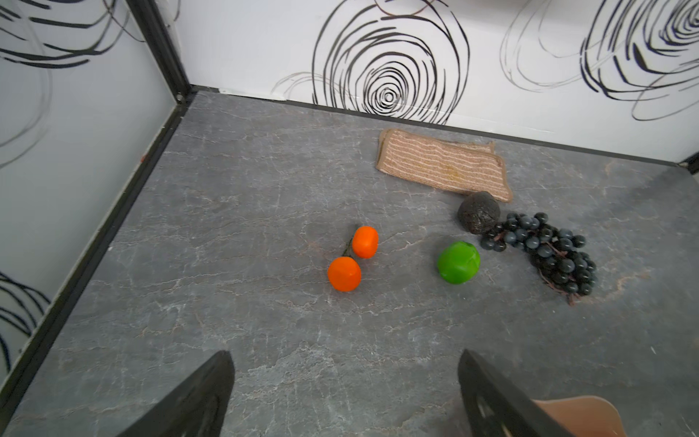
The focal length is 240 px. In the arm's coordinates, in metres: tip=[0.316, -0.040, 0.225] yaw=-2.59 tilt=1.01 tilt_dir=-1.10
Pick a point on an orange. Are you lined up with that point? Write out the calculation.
Orange: pixel (343, 270)
Spot straight below the gripper: (320, 374)
Gap right in the picture ~ 0.022 m
Gap up in the picture ~ 0.105 m
Picture right, in the arm's axes = (cos(yaw), sin(yaw)) = (cos(-2.59), sin(-2.59)) = (-0.852, -0.524)
Picture up, in the arm's axes = (-sin(yaw), cos(yaw)) = (0.524, -0.852)
Move = gap right * picture right + gap up * picture up = 0.022 * (-0.852, -0.524) + 0.105 * (0.524, -0.852) = (0.036, -0.101) m
Target = tip + move = (0.316, -0.040) + (0.036, -0.101) = (0.352, -0.141) m
Distance to move = sqrt(0.036**2 + (-0.101)**2) = 0.107 m
Lined up (within 0.02 m)? 0.107 >= 0.02, so no
